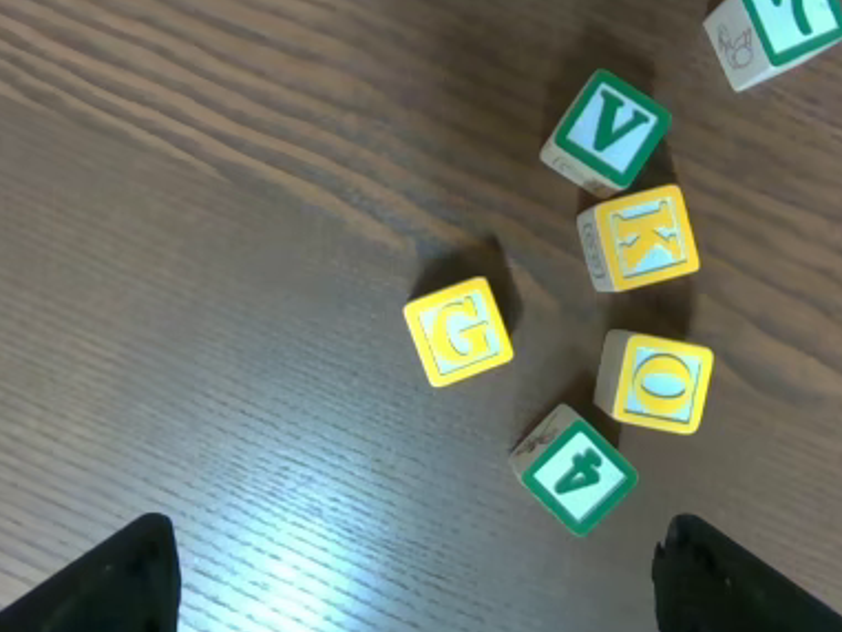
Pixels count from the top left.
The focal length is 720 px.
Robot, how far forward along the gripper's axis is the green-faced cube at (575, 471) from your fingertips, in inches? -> Around 4.8 inches
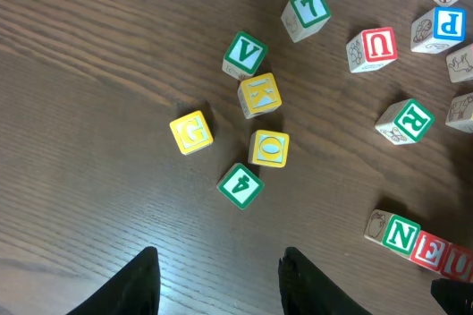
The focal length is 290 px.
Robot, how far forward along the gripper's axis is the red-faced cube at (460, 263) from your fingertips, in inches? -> Around 4.8 inches
